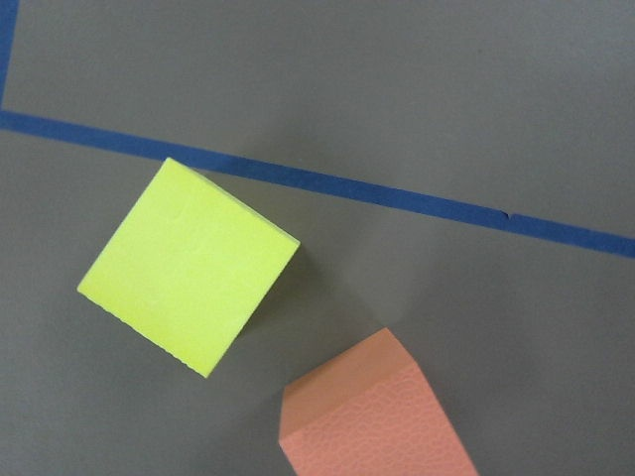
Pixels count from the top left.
camera to the point at x=590, y=295 distance pls
A rough figure will do. Tell me briefly.
Answer:
It's roughly 24 centimetres from the lens.
the depth at the point at x=290, y=416? A rough figure will do. Tell me briefly.
Answer:
The camera is 19 centimetres from the point at x=290, y=416.
Tell me how far into the scene the point at x=441, y=203 sits, measured from the camera. A rough figure will do. Tell me briefly.
Answer:
Roughly 24 centimetres.
